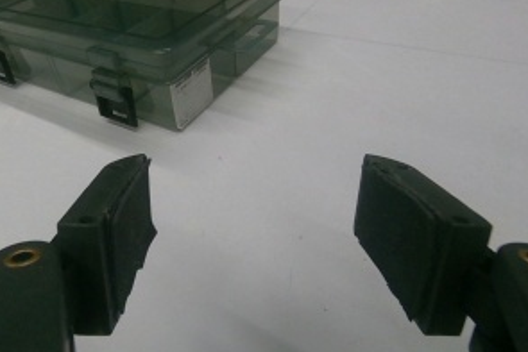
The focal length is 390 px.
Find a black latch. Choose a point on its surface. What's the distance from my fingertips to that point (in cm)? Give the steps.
Where the fingertips would meet: pixel (253, 195), depth: about 11.2 cm
Black latch: pixel (108, 83), depth: about 21.0 cm
Ahead = object depth - fingertip depth = 21.0 - 11.2 = 9.8 cm
Right of the fingertips: about -7.1 cm
Down from the fingertips: about -5.5 cm
Total distance = sqrt(ahead^2 + right^2 + down^2) = sqrt(9.8^2 + (-7.1)^2 + (-5.5)^2) = 13.3 cm
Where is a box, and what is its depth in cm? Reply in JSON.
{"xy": [133, 34], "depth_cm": 20.3}
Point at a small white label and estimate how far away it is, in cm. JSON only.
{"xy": [190, 88], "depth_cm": 21.2}
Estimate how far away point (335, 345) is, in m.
0.130
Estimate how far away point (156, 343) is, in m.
0.135
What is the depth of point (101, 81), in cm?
21.3
